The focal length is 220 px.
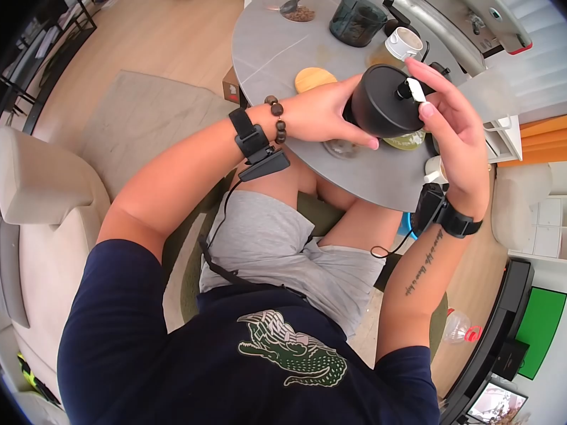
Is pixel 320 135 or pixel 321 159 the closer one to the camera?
pixel 320 135

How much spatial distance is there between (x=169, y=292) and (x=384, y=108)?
1058mm

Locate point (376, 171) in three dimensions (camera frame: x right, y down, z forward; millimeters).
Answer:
(172, -79, 375)

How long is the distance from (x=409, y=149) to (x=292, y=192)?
300 mm

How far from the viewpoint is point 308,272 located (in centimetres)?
50.8

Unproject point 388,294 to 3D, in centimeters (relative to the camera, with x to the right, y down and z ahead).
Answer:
(18.9, 14.9, 34.3)

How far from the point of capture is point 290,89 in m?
0.360

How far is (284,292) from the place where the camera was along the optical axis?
1.505ft

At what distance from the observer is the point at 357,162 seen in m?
0.371

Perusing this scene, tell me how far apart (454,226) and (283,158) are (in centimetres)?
24.8

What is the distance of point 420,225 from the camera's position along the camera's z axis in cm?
26.7

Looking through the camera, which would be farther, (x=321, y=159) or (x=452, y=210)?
(x=321, y=159)

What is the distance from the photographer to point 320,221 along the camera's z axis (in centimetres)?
64.3

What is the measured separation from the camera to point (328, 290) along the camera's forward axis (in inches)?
19.91

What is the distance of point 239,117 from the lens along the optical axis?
244mm

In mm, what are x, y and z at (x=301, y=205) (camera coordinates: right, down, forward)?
(54, -21, 671)

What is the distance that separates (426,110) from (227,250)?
458mm

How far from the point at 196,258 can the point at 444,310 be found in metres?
0.713

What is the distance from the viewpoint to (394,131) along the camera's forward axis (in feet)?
0.764

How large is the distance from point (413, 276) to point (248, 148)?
0.304m
